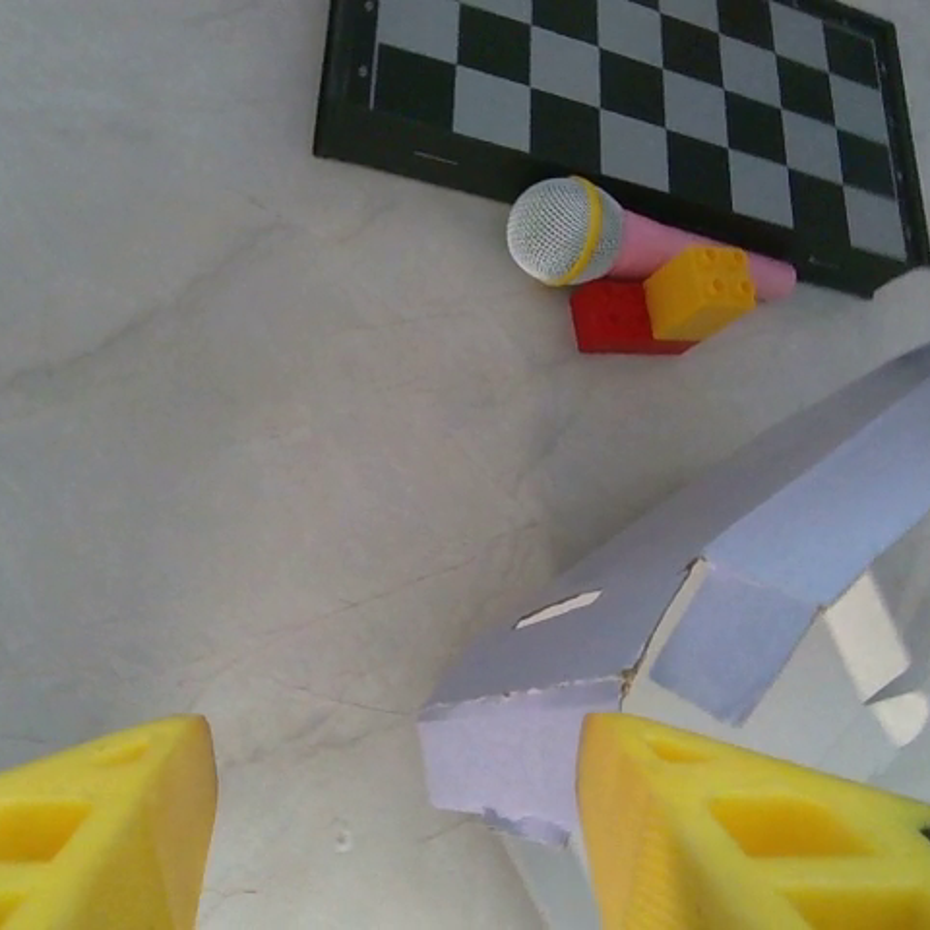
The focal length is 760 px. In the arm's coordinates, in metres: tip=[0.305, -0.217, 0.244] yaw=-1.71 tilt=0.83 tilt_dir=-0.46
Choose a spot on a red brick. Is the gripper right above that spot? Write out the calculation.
Red brick: at (624, 320)
Going straight down, the gripper lands at: (204, 733)
Offset right in the picture ≈ 0.191 m
Offset up in the picture ≈ 0.194 m
Picture right, in the arm's axes = (cos(yaw), sin(yaw)) = (cos(-1.71), sin(-1.71)) = (-0.139, -0.990)
Picture up, in the arm's axes = (-sin(yaw), cos(yaw)) = (0.990, -0.139)
Move = offset right × picture right + offset up × picture up = 0.191 × (-0.139, -0.990) + 0.194 × (0.990, -0.139) = (0.166, -0.216) m
Goal = tip + move = (0.305, -0.217) + (0.166, -0.216) = (0.471, -0.433) m
Length of the move = √(0.166² + (-0.216)²) = 0.272 m
Lined up (within 0.02 m)? 0.272 ≥ 0.02, so no
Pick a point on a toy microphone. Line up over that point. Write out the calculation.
Toy microphone: at (576, 233)
Going straight down, the gripper lands at: (204, 733)
Offset right in the picture ≈ 0.149 m
Offset up in the picture ≈ 0.219 m
Picture right, in the arm's axes = (cos(yaw), sin(yaw)) = (cos(-1.71), sin(-1.71)) = (-0.139, -0.990)
Picture up, in the arm's axes = (-sin(yaw), cos(yaw)) = (0.990, -0.139)
Move = offset right × picture right + offset up × picture up = 0.149 × (-0.139, -0.990) + 0.219 × (0.990, -0.139) = (0.196, -0.178) m
Goal = tip + move = (0.305, -0.217) + (0.196, -0.178) = (0.501, -0.395) m
Length of the move = √(0.196² + (-0.178)²) = 0.265 m
Lined up before the move (within 0.02 m)? 0.265 ≥ 0.02, so no
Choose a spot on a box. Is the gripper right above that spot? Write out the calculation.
Box: at (527, 744)
Going straight down, the gripper lands at: (204, 733)
Offset right in the picture ≈ 0.067 m
Offset up in the picture ≈ -0.003 m
Picture right, in the arm's axes = (cos(yaw), sin(yaw)) = (cos(-1.71), sin(-1.71)) = (-0.139, -0.990)
Picture up, in the arm's axes = (-sin(yaw), cos(yaw)) = (0.990, -0.139)
Move = offset right × picture right + offset up × picture up = 0.067 × (-0.139, -0.990) + (-0.003) × (0.990, -0.139) = (-0.012, -0.066) m
Goal = tip + move = (0.305, -0.217) + (-0.012, -0.066) = (0.293, -0.283) m
Length of the move = √((-0.012)² + (-0.066)²) = 0.067 m
Lined up (within 0.02 m)? 0.067 ≥ 0.02, so no
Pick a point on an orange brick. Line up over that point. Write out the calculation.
Orange brick: at (702, 291)
Going straight down, the gripper lands at: (204, 733)
Offset right in the picture ≈ 0.207 m
Offset up in the picture ≈ 0.193 m
Picture right, in the arm's axes = (cos(yaw), sin(yaw)) = (cos(-1.71), sin(-1.71)) = (-0.139, -0.990)
Picture up, in the arm's axes = (-sin(yaw), cos(yaw)) = (0.990, -0.139)
Move = offset right × picture right + offset up × picture up = 0.207 × (-0.139, -0.990) + 0.193 × (0.990, -0.139) = (0.162, -0.232) m
Goal = tip + move = (0.305, -0.217) + (0.162, -0.232) = (0.467, -0.449) m
Length of the move = √(0.162² + (-0.232)²) = 0.283 m
Lined up before the move (within 0.02 m)? 0.283 ≥ 0.02, so no
